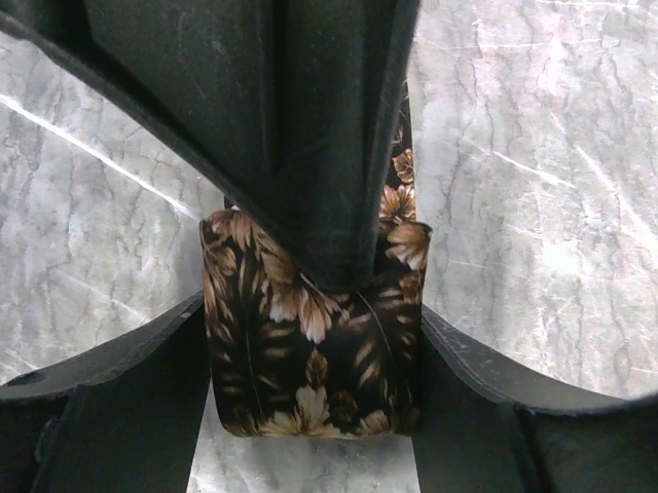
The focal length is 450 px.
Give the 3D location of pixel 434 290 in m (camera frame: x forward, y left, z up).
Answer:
(0.156, -0.037, -0.015)

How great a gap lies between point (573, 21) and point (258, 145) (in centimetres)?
15.3

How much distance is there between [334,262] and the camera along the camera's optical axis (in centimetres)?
9.8

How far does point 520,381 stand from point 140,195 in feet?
0.458

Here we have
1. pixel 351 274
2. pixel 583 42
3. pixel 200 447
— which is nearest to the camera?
pixel 351 274

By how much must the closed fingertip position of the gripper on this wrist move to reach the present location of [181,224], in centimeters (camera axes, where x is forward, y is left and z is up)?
(1.1, 4.6, 2.6)

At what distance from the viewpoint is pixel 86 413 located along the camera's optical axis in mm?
67

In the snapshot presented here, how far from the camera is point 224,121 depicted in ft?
0.271

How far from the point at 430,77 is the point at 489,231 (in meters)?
0.062

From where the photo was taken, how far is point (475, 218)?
0.160 m

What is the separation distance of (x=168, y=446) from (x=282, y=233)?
0.184ft

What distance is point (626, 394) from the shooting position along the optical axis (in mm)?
151

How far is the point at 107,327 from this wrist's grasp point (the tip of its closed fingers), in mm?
72

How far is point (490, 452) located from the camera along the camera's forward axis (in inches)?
2.57

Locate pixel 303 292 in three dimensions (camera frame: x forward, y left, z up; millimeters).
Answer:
(106, 6, -11)

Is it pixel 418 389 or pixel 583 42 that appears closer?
pixel 418 389

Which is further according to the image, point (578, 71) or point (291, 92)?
point (578, 71)

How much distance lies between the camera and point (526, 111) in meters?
0.165

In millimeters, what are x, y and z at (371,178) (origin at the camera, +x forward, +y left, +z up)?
(87, -8, 13)

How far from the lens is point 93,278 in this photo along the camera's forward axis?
15.7cm

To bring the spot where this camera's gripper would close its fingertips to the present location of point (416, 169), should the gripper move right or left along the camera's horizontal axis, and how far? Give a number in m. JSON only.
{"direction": "right", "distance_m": 0.039}

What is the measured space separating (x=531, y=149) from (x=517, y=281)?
1.94 inches

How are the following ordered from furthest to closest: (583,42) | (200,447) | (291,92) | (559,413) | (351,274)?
(583,42)
(200,447)
(351,274)
(291,92)
(559,413)

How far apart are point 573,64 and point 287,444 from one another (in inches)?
6.85

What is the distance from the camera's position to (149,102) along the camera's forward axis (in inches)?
3.16

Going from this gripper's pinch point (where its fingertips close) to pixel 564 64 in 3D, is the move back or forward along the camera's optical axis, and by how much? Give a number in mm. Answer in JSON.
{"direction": "forward", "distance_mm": 19}
